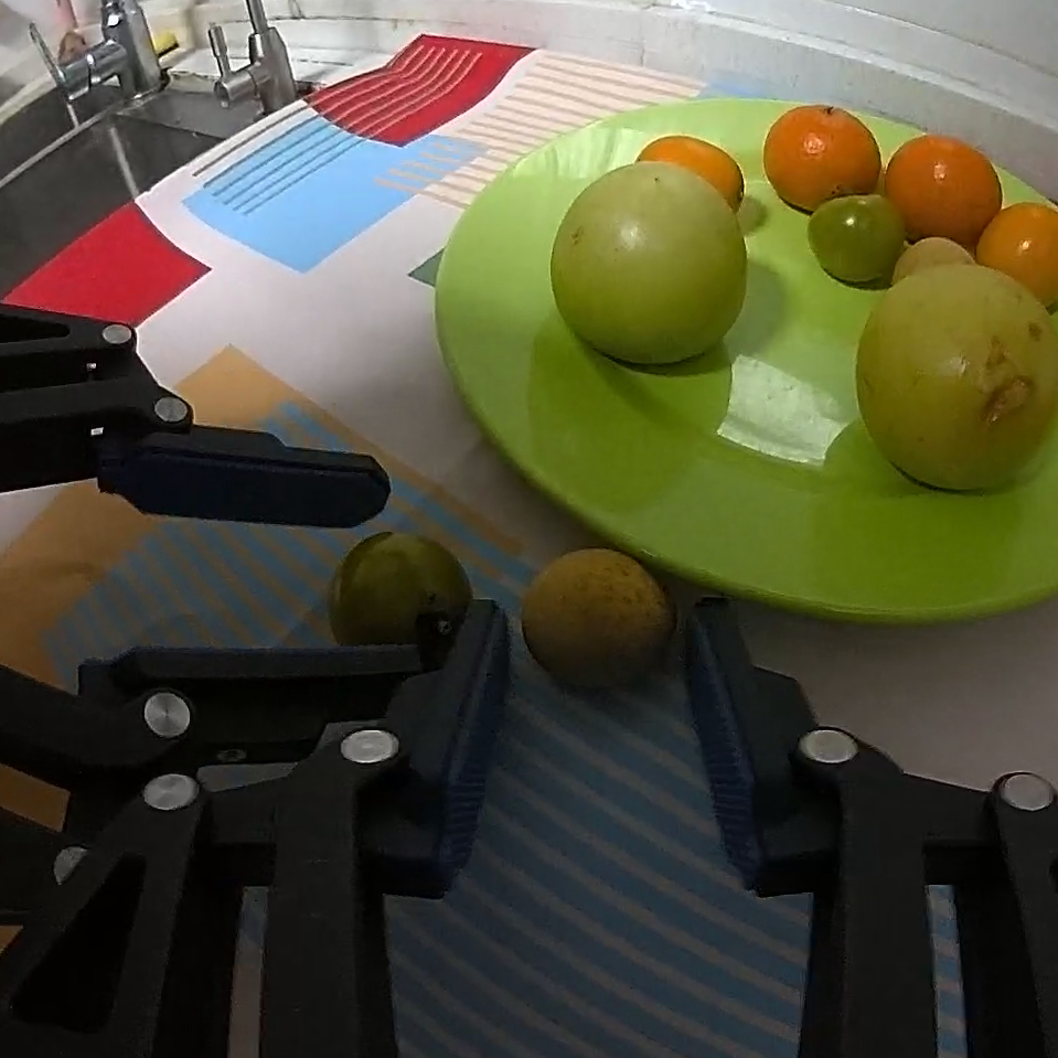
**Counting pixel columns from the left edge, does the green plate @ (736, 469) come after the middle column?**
Yes

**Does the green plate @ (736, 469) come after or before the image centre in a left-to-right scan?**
After

